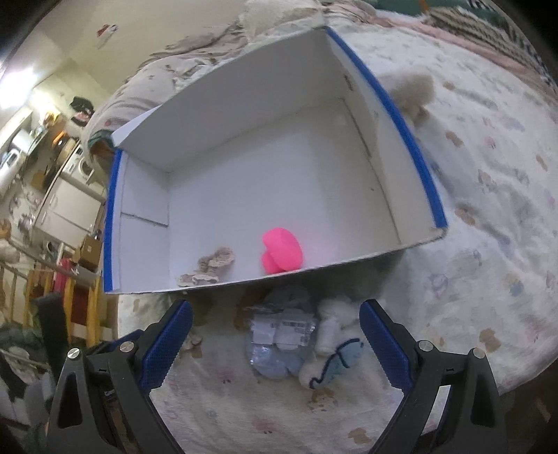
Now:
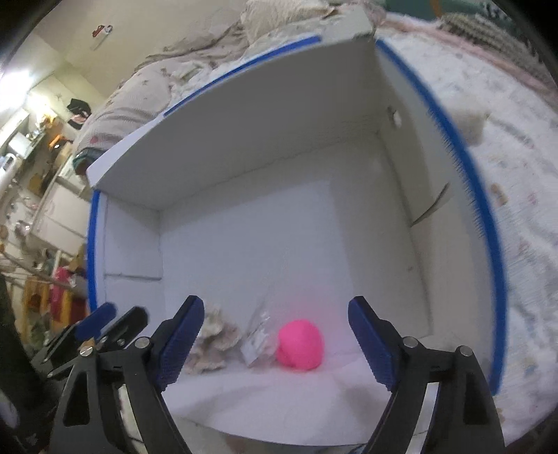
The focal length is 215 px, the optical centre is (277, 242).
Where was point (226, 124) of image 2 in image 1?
[228, 93]
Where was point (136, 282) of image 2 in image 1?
[147, 224]
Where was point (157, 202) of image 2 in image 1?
[169, 163]
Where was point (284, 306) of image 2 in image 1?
[270, 227]
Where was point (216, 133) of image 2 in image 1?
[220, 100]
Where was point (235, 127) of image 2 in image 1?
[234, 96]
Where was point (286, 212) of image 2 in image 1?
[272, 158]
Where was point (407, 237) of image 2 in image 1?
[368, 167]
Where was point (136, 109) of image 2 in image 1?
[144, 99]
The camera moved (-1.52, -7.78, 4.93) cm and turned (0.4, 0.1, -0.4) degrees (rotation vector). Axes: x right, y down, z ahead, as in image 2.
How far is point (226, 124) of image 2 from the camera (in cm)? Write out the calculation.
Match in image 1: (228, 93)
Lens distortion: too large to triangulate
Depth ≈ 16.5 cm
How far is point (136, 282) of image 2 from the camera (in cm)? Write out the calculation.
Match in image 1: (147, 224)
Lens distortion: too large to triangulate
Depth ≈ 23.4 cm
